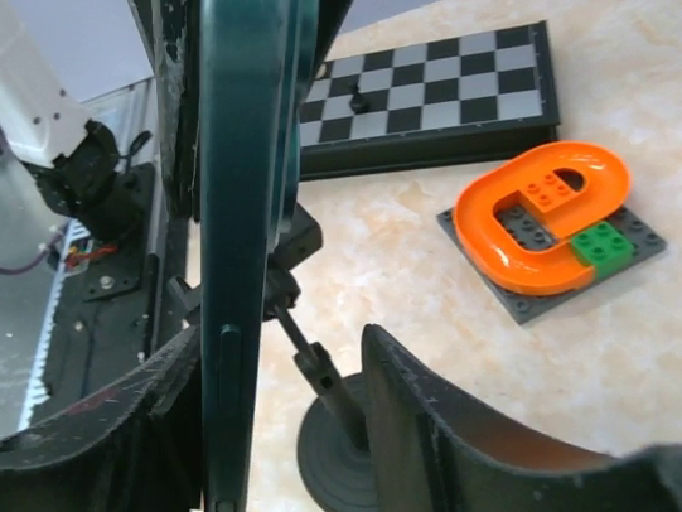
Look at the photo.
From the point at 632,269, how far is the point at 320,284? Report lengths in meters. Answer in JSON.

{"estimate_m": 0.254}

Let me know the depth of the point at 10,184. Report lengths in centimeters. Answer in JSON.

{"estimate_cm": 75.0}

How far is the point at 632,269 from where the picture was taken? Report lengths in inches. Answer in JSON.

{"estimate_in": 17.1}

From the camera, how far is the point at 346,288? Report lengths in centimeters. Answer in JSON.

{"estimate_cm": 49.6}

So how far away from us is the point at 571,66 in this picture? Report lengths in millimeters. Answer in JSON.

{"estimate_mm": 586}

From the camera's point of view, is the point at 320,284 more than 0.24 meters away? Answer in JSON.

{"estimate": true}

